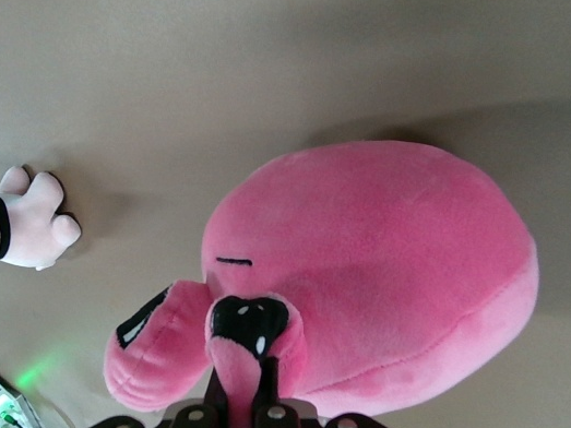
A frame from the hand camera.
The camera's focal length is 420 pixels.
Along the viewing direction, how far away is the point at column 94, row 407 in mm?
818 mm
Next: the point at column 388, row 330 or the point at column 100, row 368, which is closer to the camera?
the point at column 388, row 330
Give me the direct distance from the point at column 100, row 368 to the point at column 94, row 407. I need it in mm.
173 mm
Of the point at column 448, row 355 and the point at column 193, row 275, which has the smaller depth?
the point at column 448, row 355
